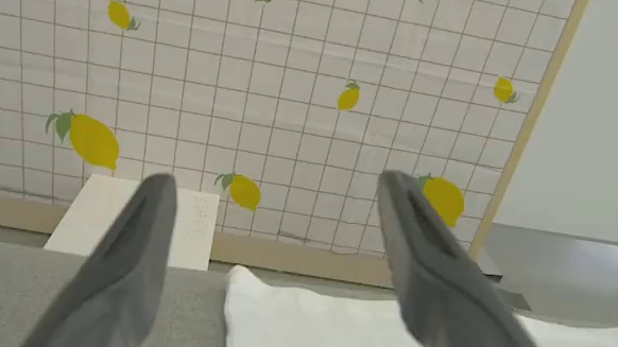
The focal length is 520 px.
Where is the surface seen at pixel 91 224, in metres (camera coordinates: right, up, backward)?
(-0.314, -0.073, -0.733)

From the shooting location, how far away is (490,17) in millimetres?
779

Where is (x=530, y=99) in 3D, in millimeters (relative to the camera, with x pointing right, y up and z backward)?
(340, 117, -843)

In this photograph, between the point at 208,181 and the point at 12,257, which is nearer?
the point at 12,257

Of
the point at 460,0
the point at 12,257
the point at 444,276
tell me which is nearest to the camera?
the point at 444,276

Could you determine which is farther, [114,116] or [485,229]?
[485,229]

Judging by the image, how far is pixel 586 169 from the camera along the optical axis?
1.14 meters

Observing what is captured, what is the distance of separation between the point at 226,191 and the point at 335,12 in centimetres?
34.1

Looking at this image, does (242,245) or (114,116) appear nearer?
(114,116)

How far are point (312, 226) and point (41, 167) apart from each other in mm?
471

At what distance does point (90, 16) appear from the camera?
72.7 centimetres

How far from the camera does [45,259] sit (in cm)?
34.6

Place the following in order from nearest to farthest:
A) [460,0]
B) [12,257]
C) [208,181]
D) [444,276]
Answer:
1. [444,276]
2. [12,257]
3. [460,0]
4. [208,181]

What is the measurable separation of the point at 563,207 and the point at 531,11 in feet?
1.82

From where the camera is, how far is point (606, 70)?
3.419ft

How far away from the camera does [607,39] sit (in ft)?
3.32

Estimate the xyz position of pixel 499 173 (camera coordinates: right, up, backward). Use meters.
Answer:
(0.312, 0.002, -0.900)

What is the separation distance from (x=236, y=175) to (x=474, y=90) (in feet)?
1.31

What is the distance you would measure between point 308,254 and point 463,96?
14.80 inches

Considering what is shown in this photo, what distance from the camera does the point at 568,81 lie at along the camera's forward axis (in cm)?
104.1

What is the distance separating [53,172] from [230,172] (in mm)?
298

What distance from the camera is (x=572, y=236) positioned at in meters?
1.22

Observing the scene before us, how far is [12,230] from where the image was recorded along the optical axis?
886 mm
